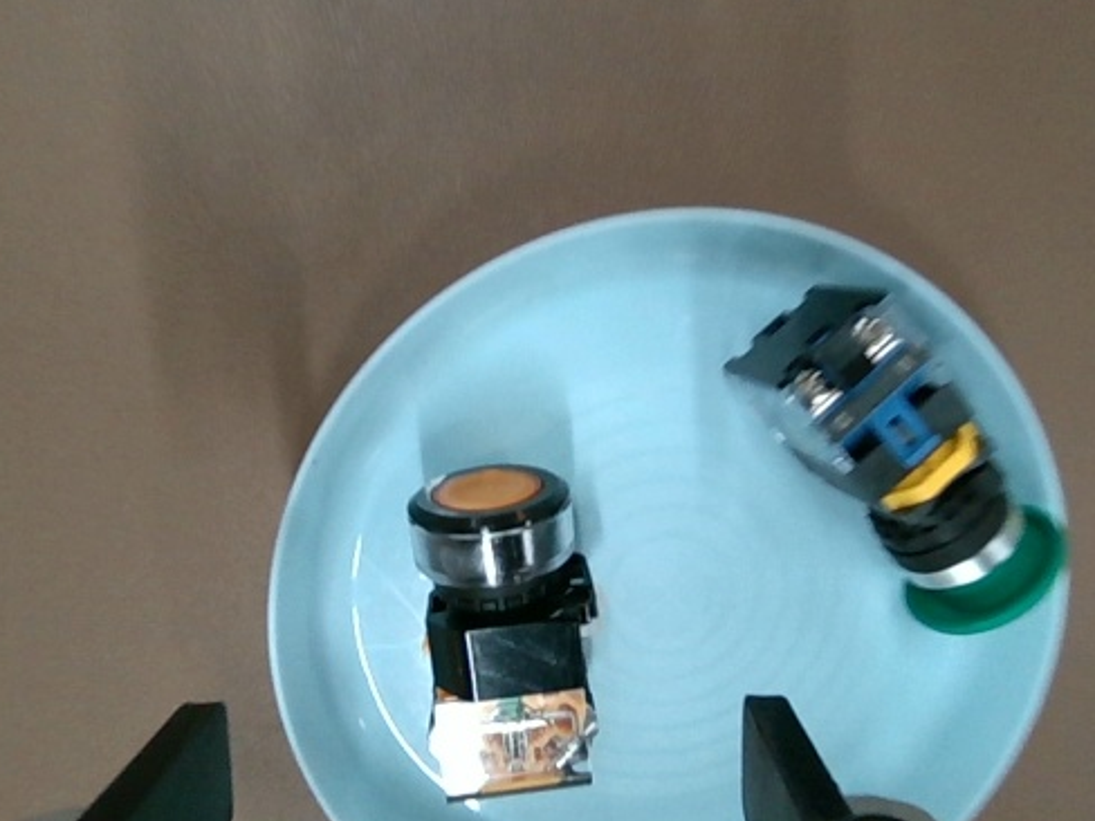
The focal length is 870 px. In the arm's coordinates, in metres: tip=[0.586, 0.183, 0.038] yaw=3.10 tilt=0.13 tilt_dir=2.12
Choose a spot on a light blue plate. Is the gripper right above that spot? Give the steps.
Light blue plate: pixel (721, 626)
Going straight down, the gripper lands at: (489, 665)
Error right in the image ≈ 0.058 m
Error up in the image ≈ -0.010 m (measured parallel to the ground, though from here the point appears above the landing spot)
Image right, in the arm's axes = (cos(yaw), sin(yaw)) = (cos(3.10), sin(3.10)) = (-0.999, 0.042)
Image up, in the arm's axes = (-sin(yaw), cos(yaw)) = (-0.042, -0.999)
Move = error right * image right + error up * image up = 0.058 * (-0.999, 0.042) + (-0.010) * (-0.042, -0.999) = (-0.058, 0.012) m
New position = tip + move = (0.586, 0.183) + (-0.058, 0.012) = (0.528, 0.195) m
Distance to move = sqrt((-0.058)^2 + 0.012^2) = 0.059 m
Lined up (within 0.02 m)? 0.059 >= 0.02, so no
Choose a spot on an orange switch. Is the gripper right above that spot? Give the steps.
Orange switch: pixel (492, 582)
Going straight down, the gripper lands at: (489, 665)
Error right in the image ≈ 0.001 m
Error up in the image ≈ 0.019 m
Image right, in the arm's axes = (cos(yaw), sin(yaw)) = (cos(3.10), sin(3.10)) = (-0.999, 0.042)
Image up, in the arm's axes = (-sin(yaw), cos(yaw)) = (-0.042, -0.999)
Move = error right * image right + error up * image up = 0.001 * (-0.999, 0.042) + 0.019 * (-0.042, -0.999) = (-0.002, -0.019) m
New position = tip + move = (0.586, 0.183) + (-0.002, -0.019) = (0.584, 0.164) m
Distance to move = sqrt((-0.002)^2 + (-0.019)^2) = 0.019 m
Lined up (within 0.02 m)? 0.019 < 0.02, so yes
